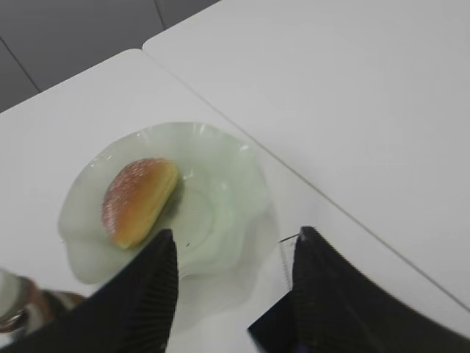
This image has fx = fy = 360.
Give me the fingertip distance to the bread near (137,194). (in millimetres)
271mm
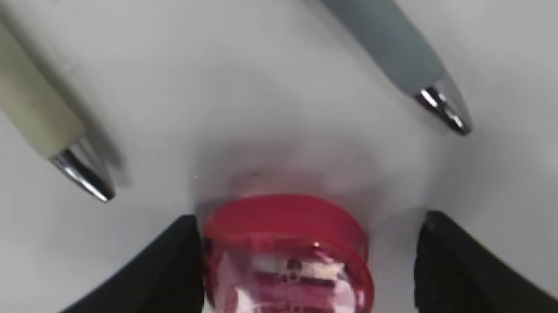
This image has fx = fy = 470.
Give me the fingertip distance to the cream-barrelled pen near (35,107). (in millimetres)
68mm
